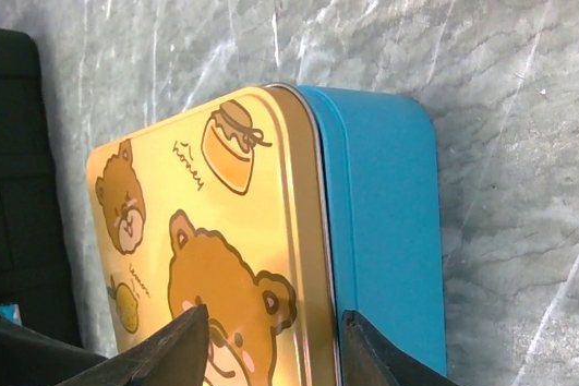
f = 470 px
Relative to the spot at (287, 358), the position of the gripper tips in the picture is higher.
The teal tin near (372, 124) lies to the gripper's right.
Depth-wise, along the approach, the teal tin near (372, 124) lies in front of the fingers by 5.2 cm.
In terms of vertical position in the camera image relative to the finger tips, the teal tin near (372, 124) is further up.
